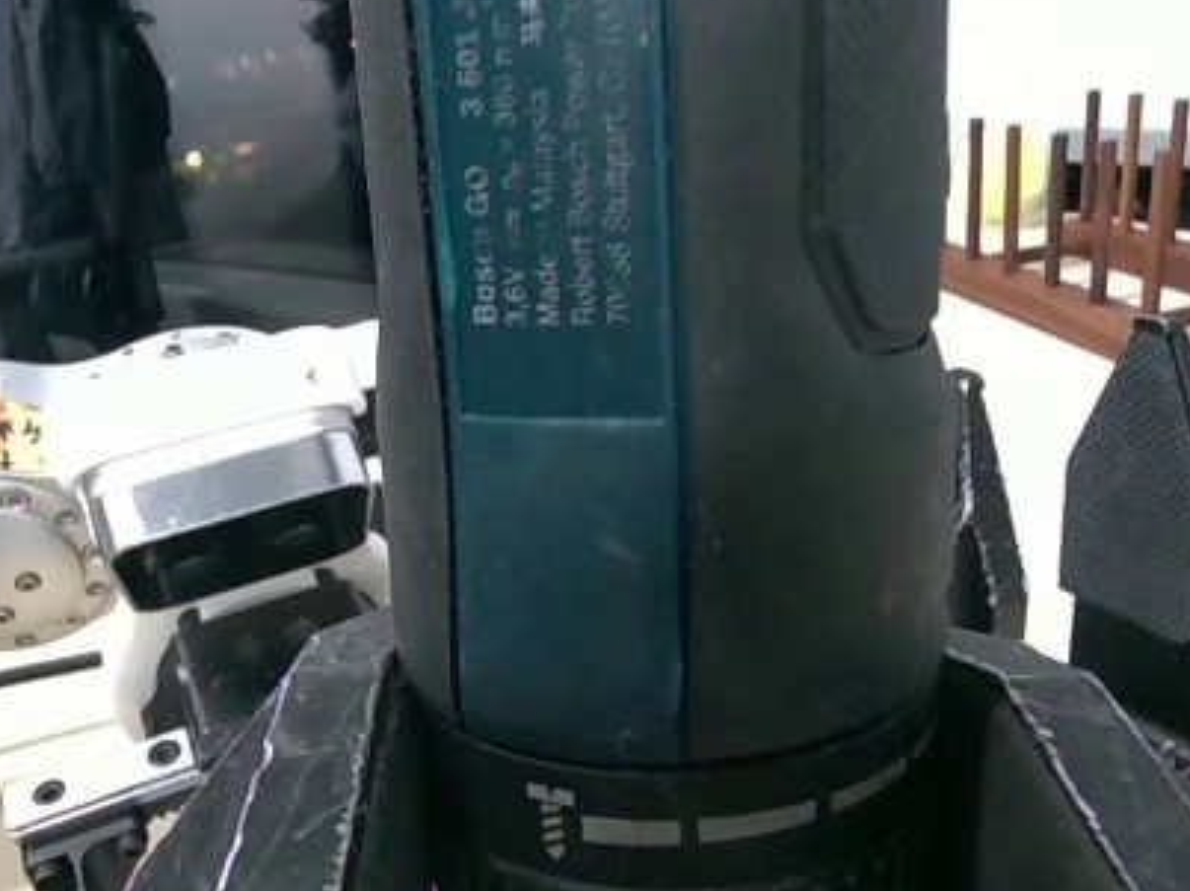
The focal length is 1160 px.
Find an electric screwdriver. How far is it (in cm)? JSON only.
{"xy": [652, 31], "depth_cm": 5.9}
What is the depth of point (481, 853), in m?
0.076
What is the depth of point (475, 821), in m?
0.075
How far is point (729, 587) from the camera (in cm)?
6.5
